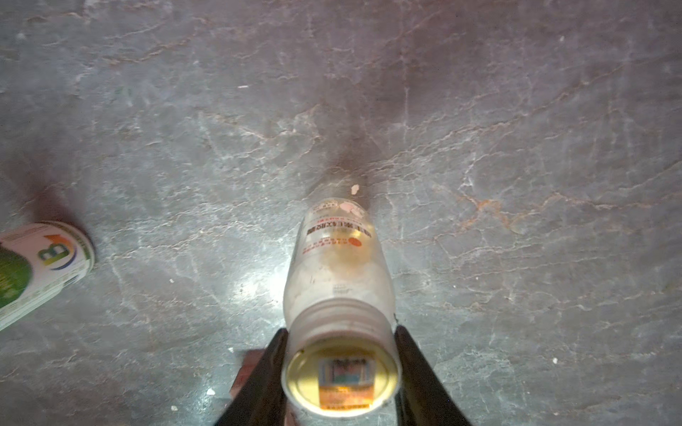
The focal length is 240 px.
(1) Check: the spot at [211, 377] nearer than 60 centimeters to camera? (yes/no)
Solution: yes
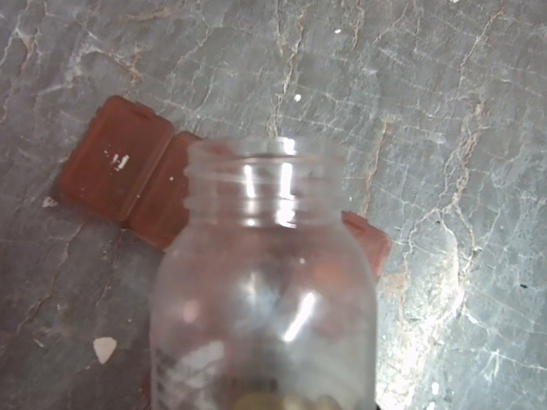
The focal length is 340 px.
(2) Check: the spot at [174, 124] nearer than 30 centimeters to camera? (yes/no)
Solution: yes
